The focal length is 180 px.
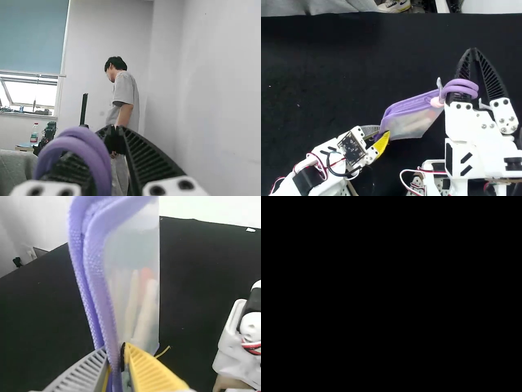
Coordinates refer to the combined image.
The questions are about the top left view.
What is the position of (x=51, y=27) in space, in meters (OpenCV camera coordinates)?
(-1.037, -0.881, 2.318)

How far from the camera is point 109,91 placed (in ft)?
7.384

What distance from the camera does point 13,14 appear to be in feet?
7.574

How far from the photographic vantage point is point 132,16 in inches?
92.37

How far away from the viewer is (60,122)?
7.304ft

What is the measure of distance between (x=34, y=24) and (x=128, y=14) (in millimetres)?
1195

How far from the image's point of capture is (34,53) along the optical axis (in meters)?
2.285

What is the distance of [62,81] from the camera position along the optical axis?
2.233m

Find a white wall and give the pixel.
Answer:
[212, 81]

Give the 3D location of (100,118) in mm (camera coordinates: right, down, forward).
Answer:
(-397, 247, 2219)

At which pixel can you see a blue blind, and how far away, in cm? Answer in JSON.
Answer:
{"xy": [33, 36], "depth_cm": 229.7}

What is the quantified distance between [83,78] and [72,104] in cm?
34.7

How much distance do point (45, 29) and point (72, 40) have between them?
0.370 meters

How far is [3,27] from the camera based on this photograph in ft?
7.511

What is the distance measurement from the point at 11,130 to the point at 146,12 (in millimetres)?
2236

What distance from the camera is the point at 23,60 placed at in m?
2.273
